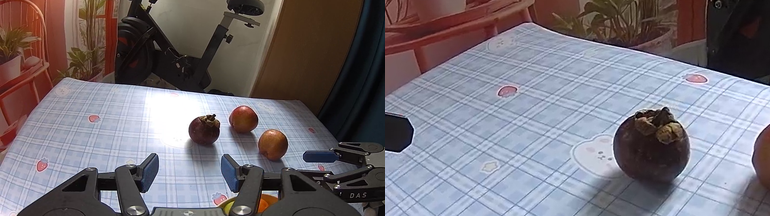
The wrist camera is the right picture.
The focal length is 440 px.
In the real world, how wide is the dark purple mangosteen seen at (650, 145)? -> 59 millimetres
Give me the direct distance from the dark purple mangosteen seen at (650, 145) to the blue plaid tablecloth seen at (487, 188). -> 153 millimetres
